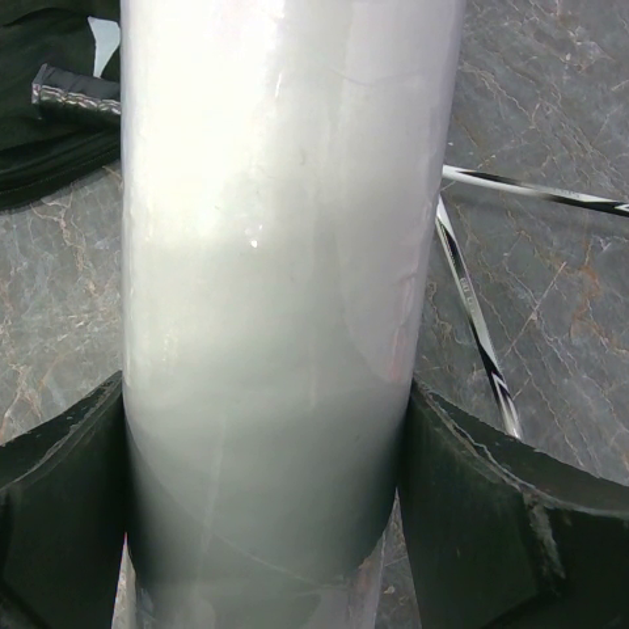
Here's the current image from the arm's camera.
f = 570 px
[request] Horizontally in the image, which side of the gripper is the bag near column 7, row 153 on?
(A) right (B) left
[reply] B
[request] When the long white tube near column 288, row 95 is the comparison point, does the bag near column 7, row 153 sit closer to the camera or farther from it?
(A) closer (B) farther
[reply] B
[request] To end up at the long white tube, should the bag near column 7, row 153 be nudged left or right?
(A) left (B) right
[reply] B
